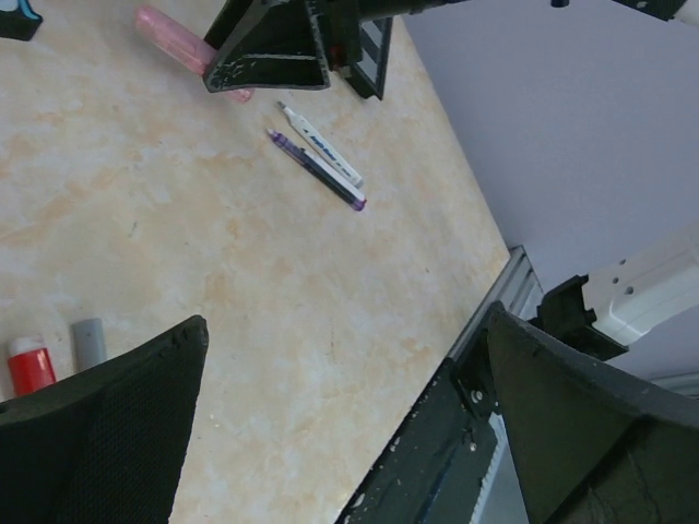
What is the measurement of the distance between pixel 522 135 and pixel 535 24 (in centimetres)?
16.1

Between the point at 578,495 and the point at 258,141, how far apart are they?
34.2 centimetres

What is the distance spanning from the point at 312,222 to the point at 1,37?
9.14 inches

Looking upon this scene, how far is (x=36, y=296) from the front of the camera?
0.22 meters

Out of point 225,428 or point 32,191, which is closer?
point 32,191

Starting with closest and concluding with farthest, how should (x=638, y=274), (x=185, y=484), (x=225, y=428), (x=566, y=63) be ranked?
(x=185, y=484) → (x=225, y=428) → (x=638, y=274) → (x=566, y=63)

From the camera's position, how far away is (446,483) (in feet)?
1.39

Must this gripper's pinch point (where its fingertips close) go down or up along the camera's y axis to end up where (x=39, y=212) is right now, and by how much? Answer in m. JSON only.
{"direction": "up", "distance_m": 0.044}

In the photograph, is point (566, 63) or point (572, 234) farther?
point (572, 234)

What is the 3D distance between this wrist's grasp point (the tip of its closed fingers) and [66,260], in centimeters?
17.0

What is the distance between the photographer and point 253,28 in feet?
0.88

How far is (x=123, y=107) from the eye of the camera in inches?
11.44

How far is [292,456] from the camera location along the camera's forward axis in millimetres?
307

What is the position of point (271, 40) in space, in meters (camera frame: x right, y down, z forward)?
(-0.047, -0.132, 0.280)

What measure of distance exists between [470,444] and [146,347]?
0.43 m

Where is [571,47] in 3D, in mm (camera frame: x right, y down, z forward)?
(321, -311, 677)

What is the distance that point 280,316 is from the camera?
1.109 ft

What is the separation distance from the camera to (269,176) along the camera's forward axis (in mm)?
376

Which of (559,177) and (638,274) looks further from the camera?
(559,177)

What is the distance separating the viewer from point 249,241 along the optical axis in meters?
0.34

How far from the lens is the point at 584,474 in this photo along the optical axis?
0.286 ft

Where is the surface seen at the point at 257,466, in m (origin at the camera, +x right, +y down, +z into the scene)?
(-0.056, 0.124, 0.285)

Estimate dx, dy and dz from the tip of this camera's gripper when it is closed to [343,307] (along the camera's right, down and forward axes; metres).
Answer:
(-0.006, 0.019, 0.247)

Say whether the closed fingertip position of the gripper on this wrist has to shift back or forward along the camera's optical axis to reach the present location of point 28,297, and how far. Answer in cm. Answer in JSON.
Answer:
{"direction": "forward", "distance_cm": 6.9}

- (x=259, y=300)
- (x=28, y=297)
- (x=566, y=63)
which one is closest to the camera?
(x=28, y=297)

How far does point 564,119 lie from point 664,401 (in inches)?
28.82

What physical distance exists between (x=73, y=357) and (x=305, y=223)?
8.16 inches
